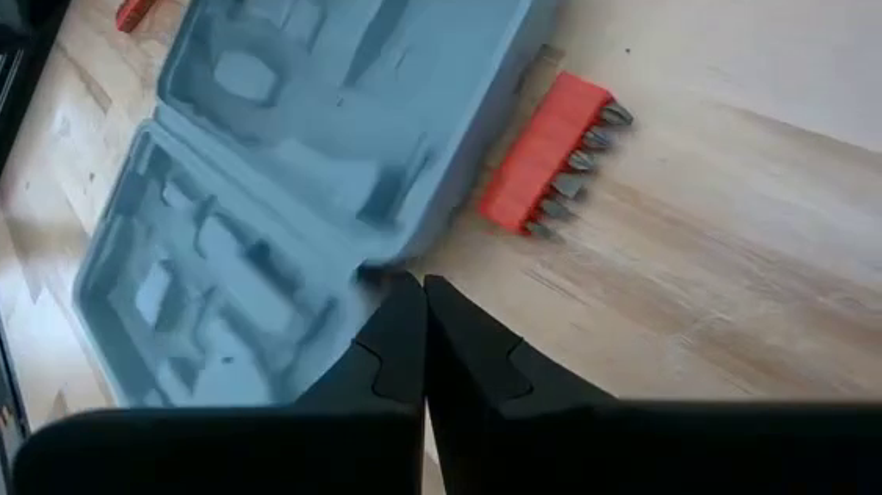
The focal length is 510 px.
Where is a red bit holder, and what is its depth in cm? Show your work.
Position in the image: (539, 179)
Endpoints: (508, 229), (602, 88)
Apparent size = sqrt((602 - 508)^2 + (229 - 88)^2) = 169 px
Physical size ≈ 4.8 cm
Distance = focal length * physical size / apparent size = 510 * 4.8 / 169 = 14.5 cm
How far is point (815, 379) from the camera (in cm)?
11.1
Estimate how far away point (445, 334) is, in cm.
7.8
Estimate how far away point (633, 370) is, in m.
0.13
